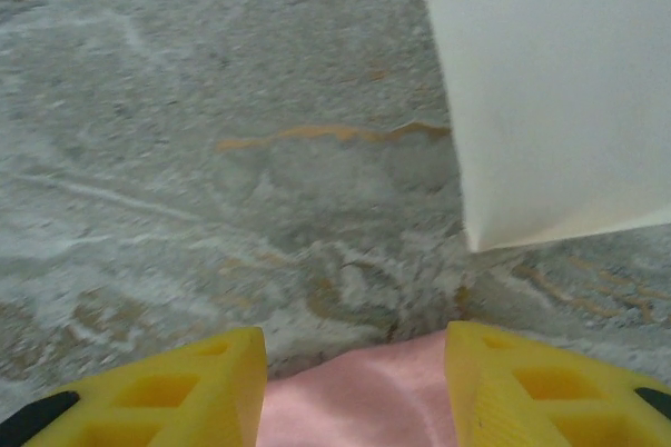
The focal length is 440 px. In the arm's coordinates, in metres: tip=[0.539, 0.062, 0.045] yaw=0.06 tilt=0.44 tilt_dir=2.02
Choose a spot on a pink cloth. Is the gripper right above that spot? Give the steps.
Pink cloth: at (380, 396)
Spot straight below the gripper: (370, 310)
Offset right in the image: about 0.003 m
Offset up in the image: about -0.024 m
Image right, in the arm's axes = (cos(yaw), sin(yaw)) = (cos(0.06), sin(0.06)) = (0.998, 0.060)
Image up, in the arm's axes = (-sin(yaw), cos(yaw)) = (-0.060, 0.998)
Move = offset right * image right + offset up * image up = 0.003 * (0.998, 0.060) + (-0.024) * (-0.060, 0.998) = (0.004, -0.024) m
New position = tip + move = (0.539, 0.062) + (0.004, -0.024) = (0.543, 0.038) m
Length of the move = sqrt(0.004^2 + (-0.024)^2) = 0.024 m
Lined up (within 0.02 m)? 0.024 >= 0.02, so no
